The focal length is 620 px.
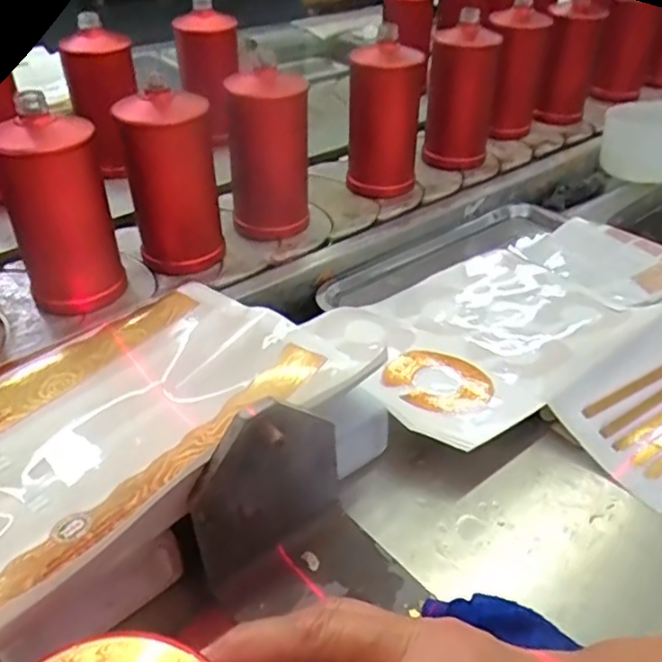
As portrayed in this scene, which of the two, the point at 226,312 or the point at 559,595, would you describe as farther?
the point at 226,312

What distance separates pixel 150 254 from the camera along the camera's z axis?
652mm

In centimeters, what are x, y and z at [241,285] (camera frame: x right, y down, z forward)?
(-9.1, -4.6, 63.7)

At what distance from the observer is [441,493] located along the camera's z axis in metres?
0.447

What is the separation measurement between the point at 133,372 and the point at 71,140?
0.208 m

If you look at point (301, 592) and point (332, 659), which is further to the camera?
point (301, 592)

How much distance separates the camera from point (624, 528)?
1.395ft

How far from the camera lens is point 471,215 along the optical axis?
2.498ft

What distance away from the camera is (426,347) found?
0.571 meters

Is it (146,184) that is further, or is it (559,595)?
(146,184)

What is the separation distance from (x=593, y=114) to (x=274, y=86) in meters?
0.622

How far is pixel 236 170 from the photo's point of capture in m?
0.696

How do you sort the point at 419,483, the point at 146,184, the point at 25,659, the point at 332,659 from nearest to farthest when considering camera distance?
the point at 332,659
the point at 25,659
the point at 419,483
the point at 146,184

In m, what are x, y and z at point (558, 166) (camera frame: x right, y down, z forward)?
(0.312, -0.225, 0.858)

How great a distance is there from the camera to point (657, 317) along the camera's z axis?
0.550 meters

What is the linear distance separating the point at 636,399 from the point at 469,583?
219 millimetres

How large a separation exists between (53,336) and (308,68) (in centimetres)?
124.7

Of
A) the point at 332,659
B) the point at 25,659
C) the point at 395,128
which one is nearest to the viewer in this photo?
the point at 332,659

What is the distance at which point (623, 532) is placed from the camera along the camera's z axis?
42.3cm

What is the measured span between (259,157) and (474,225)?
27.4 centimetres

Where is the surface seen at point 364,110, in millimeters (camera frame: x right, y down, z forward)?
(40, -263, 743)

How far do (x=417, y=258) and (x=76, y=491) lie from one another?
1.461ft

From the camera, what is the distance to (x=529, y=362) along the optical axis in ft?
1.750
